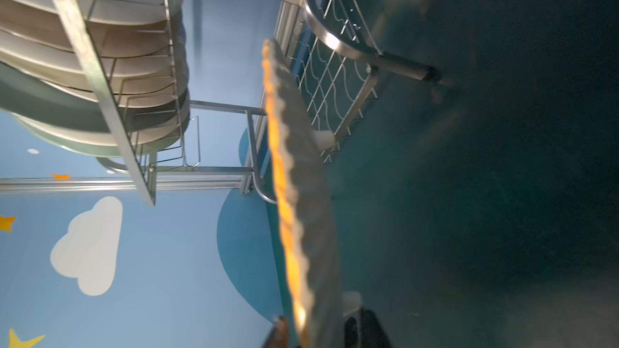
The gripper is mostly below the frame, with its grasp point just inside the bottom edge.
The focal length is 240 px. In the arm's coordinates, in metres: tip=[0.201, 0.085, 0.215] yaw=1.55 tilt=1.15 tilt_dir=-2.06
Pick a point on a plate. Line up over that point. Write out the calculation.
Plate: pixel (132, 15)
Where the gripper would land: (554, 261)
Gap right in the image: about -0.172 m
Gap up in the image: about 0.189 m
Image right, in the arm's axes = (cos(yaw), sin(yaw)) = (cos(1.55), sin(1.55)) = (0.021, 1.000)
Image up, in the arm's axes = (-sin(yaw), cos(yaw)) = (-1.000, 0.021)
Move = gap right * image right + gap up * image up = -0.172 * (0.021, 1.000) + 0.189 * (-1.000, 0.021) = (-0.193, -0.168) m
Target = tip + move = (0.201, 0.085) + (-0.193, -0.168) = (0.008, -0.083) m
Distance to move = sqrt((-0.193)^2 + (-0.168)^2) = 0.256 m
Lined up before the move (within 0.02 m)? 0.256 >= 0.02, so no
